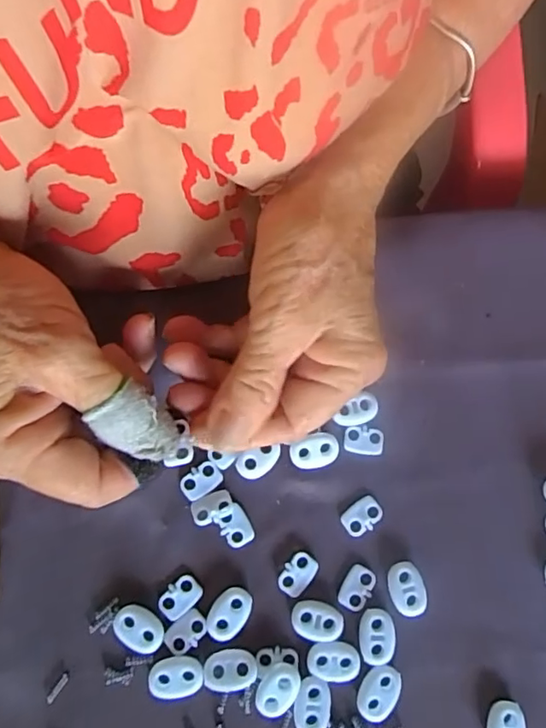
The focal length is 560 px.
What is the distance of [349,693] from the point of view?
24.1 cm

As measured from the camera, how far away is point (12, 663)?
0.772 feet

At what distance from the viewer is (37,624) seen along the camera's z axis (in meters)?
0.24

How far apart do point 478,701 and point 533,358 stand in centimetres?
15.8

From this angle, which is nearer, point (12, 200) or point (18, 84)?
point (18, 84)

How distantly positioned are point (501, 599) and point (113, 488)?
0.582 feet

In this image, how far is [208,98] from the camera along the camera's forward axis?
7.41 inches

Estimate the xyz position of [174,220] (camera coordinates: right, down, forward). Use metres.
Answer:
(-0.043, -0.062, 0.243)

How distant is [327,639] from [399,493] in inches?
2.78

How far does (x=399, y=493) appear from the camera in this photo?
0.850 feet

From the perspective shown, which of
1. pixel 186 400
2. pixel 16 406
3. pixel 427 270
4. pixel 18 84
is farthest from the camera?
pixel 427 270

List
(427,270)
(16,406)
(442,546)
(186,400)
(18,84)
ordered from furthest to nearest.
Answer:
1. (427,270)
2. (442,546)
3. (186,400)
4. (16,406)
5. (18,84)

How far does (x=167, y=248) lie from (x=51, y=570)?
5.92 inches

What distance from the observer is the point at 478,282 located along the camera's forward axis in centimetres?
28.5

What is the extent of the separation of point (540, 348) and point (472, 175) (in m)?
0.11

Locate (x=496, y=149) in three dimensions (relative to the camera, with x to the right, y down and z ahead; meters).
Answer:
(0.129, -0.124, 0.320)

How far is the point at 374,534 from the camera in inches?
10.02

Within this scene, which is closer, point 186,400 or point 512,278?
point 186,400

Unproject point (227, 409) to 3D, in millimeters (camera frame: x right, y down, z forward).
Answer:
(-17, 18, 214)

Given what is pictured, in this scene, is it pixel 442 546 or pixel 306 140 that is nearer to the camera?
pixel 306 140

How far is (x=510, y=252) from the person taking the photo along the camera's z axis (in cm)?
28.8

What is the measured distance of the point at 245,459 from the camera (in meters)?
0.26

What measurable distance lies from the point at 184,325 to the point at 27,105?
10.3 cm
